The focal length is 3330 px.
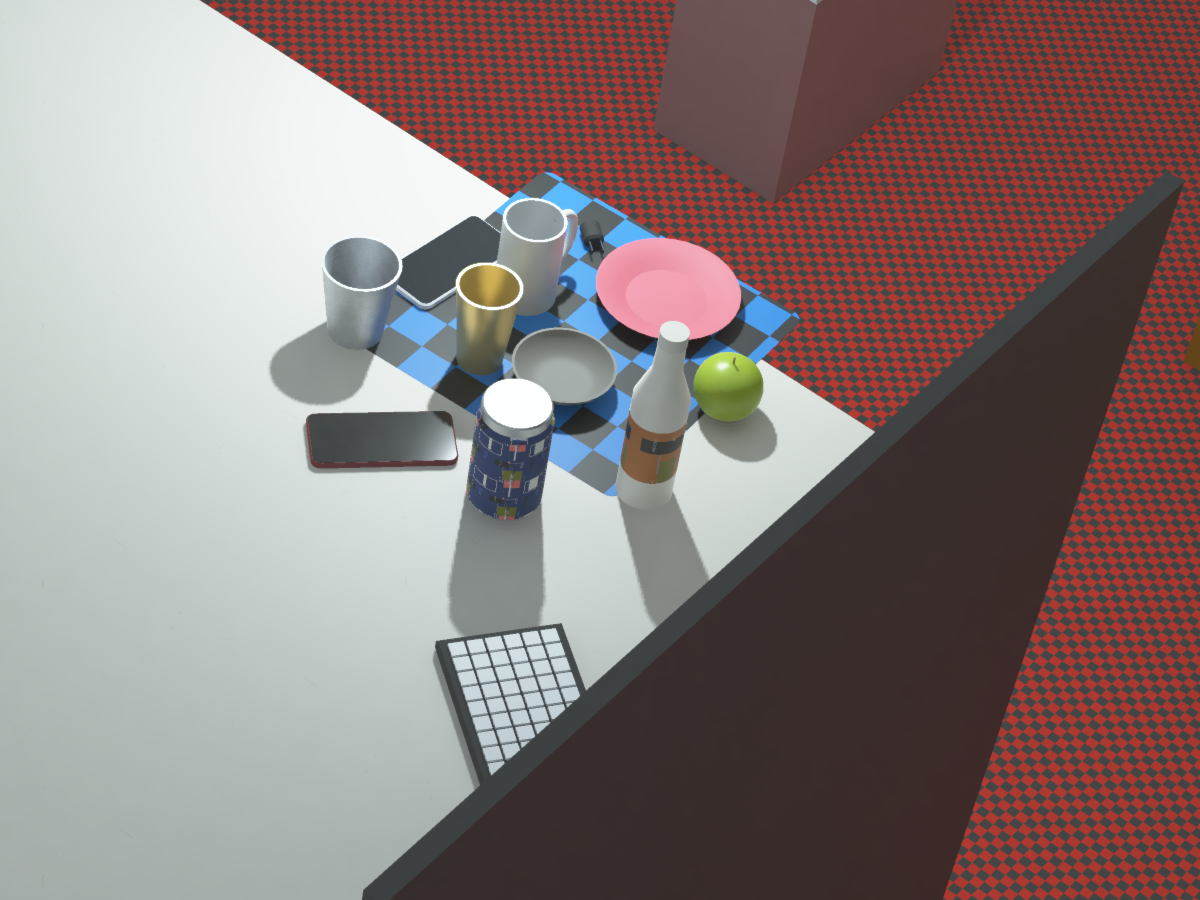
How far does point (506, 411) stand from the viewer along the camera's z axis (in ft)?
10.953

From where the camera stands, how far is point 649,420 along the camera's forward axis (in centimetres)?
336.5

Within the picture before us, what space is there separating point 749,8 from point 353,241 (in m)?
1.412

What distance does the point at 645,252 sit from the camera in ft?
12.168

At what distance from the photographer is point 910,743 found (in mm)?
3439

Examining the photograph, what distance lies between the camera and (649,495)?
11.291 ft

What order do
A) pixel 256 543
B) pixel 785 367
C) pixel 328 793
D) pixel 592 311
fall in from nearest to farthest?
pixel 328 793, pixel 256 543, pixel 592 311, pixel 785 367

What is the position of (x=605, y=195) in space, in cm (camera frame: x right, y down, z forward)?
(0.8, -37.9, 496.1)

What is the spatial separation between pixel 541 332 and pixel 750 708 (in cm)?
77.3

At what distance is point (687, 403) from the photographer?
3.369 metres

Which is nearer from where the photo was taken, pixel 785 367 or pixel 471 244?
pixel 471 244

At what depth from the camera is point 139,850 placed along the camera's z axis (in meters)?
3.081

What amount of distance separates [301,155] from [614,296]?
406 mm

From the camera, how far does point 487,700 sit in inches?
127.31

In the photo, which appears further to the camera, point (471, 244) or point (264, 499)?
point (471, 244)

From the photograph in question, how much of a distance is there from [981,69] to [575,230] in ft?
5.858

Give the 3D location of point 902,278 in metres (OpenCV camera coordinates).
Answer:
(0.447, -0.253, 4.917)
